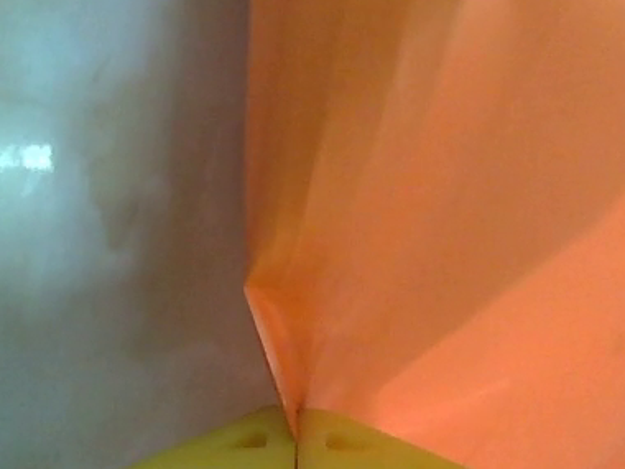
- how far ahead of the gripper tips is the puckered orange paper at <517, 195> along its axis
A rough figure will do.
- ~0.07 m
